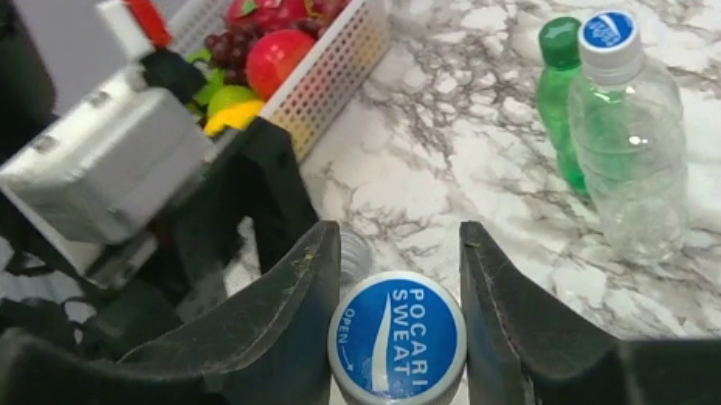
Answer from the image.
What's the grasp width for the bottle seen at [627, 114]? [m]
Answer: 0.061 metres
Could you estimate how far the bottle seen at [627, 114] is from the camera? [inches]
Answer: 12.7 inches
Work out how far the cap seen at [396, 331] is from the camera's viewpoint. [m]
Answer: 0.119 metres
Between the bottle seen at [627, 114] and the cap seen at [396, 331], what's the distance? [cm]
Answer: 24.0 centimetres
